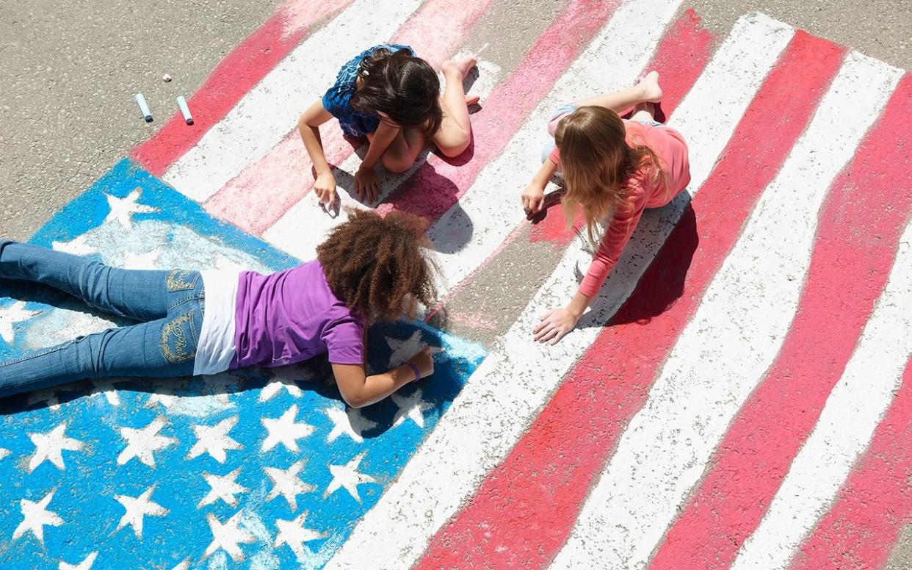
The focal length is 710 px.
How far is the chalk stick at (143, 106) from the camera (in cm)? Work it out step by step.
Opposite edges: (137, 93), (150, 122)
True size ≈ 17.5 cm
Size in the image = sqrt((150 - 137)^2 + (122 - 93)^2) = 32 px
Depth = focal length * true size / size in the image = 710 * 17.5 / 32 = 388.3 cm
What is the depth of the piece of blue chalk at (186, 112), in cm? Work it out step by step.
Opposite edges: (179, 95), (190, 125)
True size ≈ 17.2 cm
Size in the image = sqrt((190 - 179)^2 + (125 - 95)^2) = 32 px
Depth = focal length * true size / size in the image = 710 * 17.2 / 32 = 381.6 cm
